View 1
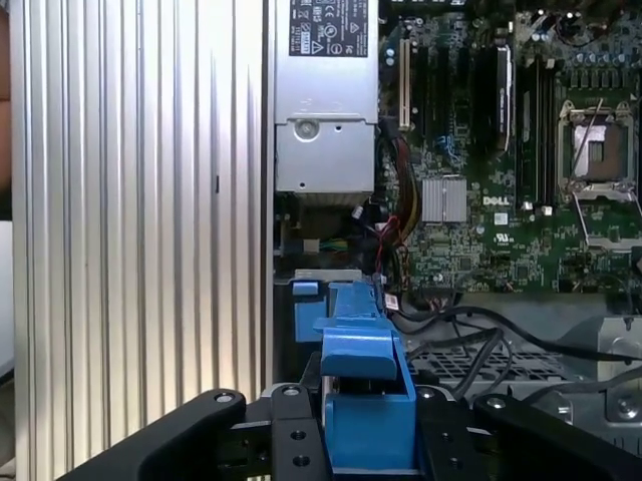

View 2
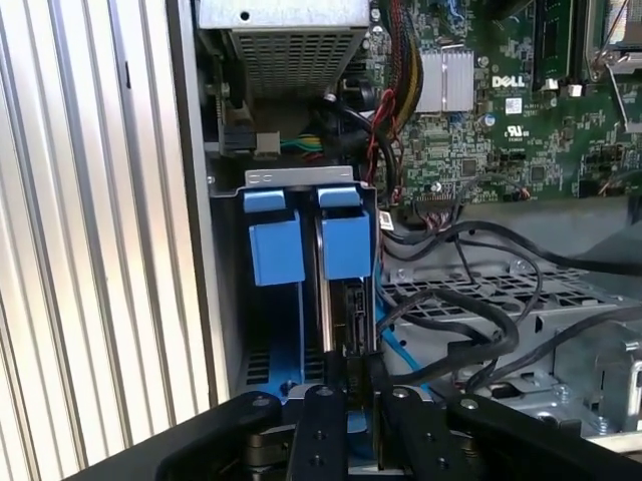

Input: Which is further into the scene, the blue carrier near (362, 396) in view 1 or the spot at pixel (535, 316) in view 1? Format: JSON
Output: {"value": "spot at pixel (535, 316) in view 1"}
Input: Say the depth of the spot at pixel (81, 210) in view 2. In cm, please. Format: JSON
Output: {"value_cm": 29.1}
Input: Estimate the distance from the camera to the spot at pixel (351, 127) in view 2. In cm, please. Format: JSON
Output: {"value_cm": 24.4}
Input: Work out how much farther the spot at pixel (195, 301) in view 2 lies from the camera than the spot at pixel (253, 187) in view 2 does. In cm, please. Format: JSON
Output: {"value_cm": 14.6}
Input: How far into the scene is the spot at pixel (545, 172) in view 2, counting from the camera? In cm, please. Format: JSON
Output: {"value_cm": 32.4}
